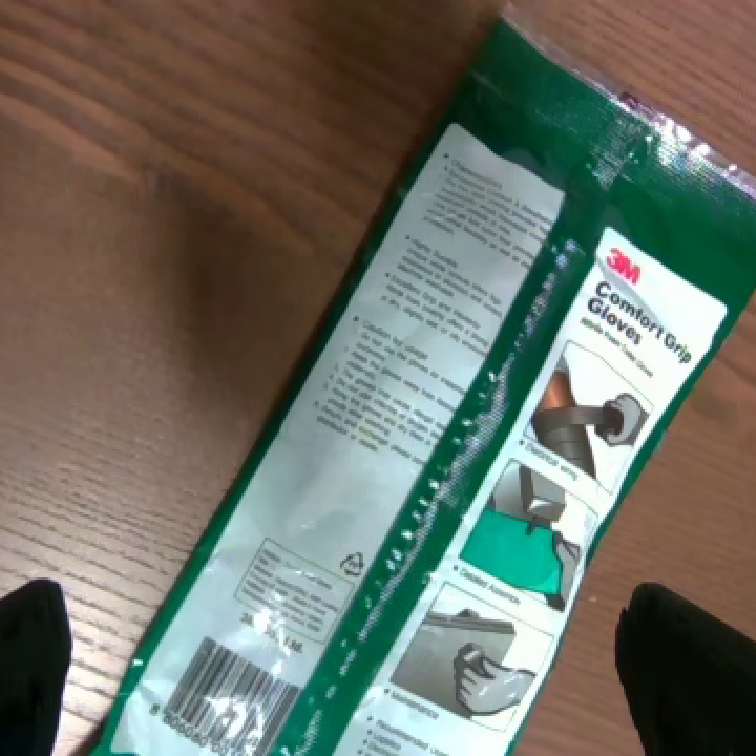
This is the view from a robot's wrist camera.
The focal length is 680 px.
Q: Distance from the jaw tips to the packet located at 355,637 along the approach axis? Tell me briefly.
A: Close to 9.4 centimeters.
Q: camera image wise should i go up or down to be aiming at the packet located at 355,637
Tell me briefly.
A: Down in the wrist-cam view.
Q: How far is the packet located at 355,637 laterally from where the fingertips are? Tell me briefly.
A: Close to 0.6 centimeters to the right.
